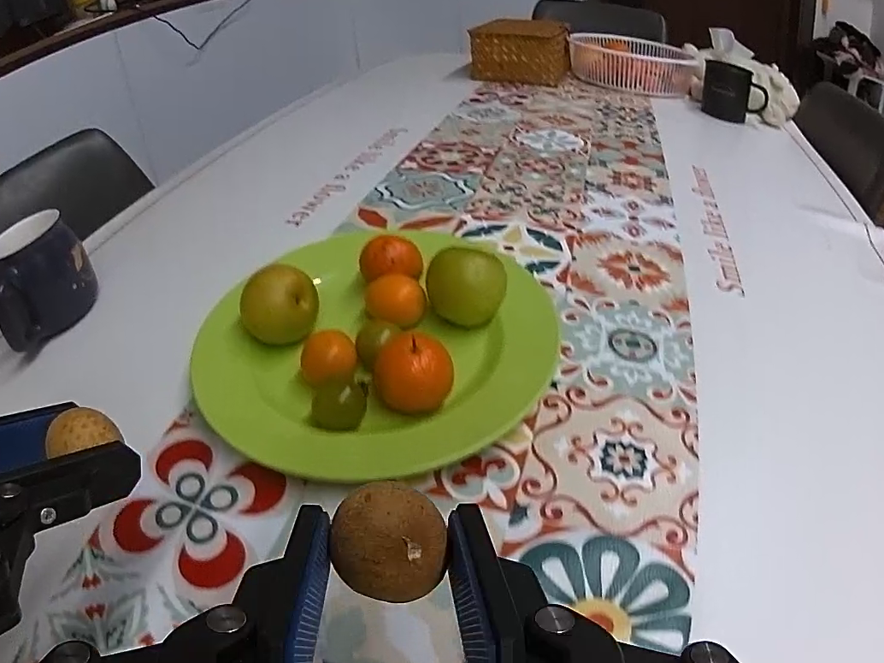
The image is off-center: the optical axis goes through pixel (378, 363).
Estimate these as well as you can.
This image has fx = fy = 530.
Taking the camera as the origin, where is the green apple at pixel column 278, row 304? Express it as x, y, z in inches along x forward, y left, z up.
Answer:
11.7, 2.5, 1.7
